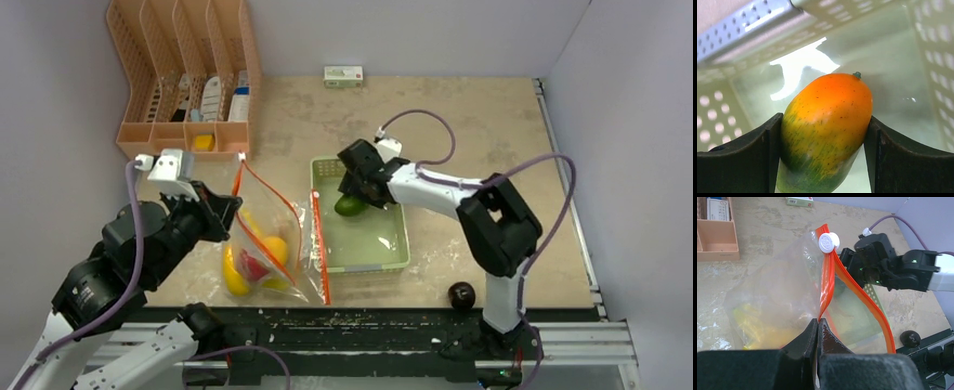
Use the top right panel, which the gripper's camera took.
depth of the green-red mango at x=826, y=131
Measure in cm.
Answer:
10.3 cm.
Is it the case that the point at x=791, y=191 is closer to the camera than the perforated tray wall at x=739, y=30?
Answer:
No.
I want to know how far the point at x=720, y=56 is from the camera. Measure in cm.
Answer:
10.1 cm.
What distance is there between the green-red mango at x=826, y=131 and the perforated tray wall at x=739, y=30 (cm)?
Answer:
7.1 cm.
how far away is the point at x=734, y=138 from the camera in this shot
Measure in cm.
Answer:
17.4 cm.
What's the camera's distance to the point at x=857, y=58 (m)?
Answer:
0.147 m.
